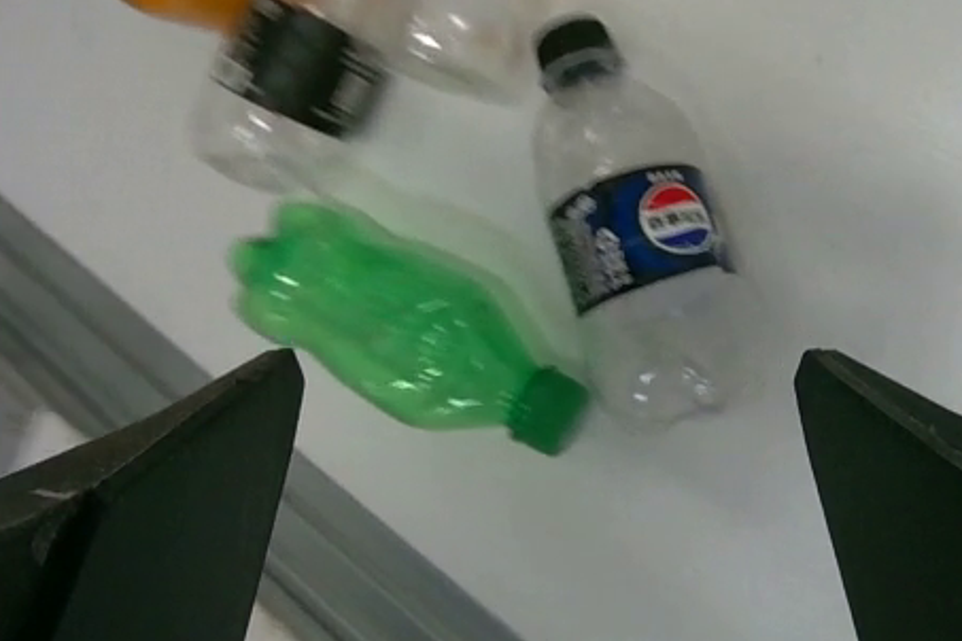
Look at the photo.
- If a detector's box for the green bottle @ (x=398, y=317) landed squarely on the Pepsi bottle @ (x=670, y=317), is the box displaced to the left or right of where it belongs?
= right
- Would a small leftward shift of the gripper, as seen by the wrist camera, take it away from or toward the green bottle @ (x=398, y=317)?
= toward
